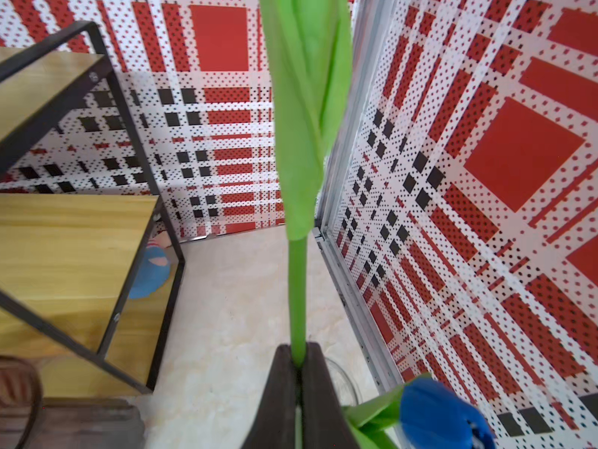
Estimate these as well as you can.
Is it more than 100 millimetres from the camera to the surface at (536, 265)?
Yes.
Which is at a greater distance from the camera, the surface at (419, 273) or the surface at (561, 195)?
The surface at (419, 273).
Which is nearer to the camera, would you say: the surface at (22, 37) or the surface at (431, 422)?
The surface at (431, 422).
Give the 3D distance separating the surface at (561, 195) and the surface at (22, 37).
550 millimetres.
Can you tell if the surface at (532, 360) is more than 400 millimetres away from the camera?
No.
